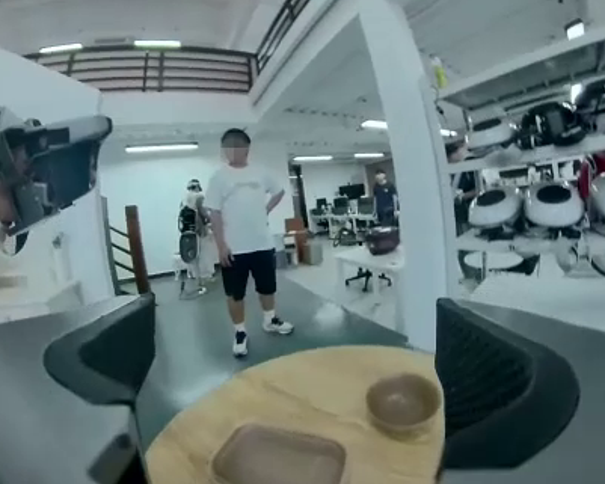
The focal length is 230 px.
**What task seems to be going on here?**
Possibly a robot tabletop test with dishes

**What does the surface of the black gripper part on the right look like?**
It has a dark, ridged texture on its inner side.

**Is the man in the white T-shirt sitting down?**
No, he's standing.

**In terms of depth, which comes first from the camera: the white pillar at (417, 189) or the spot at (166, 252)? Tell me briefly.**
Going with the white pillar at (417, 189).

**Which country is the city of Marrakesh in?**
Morocco

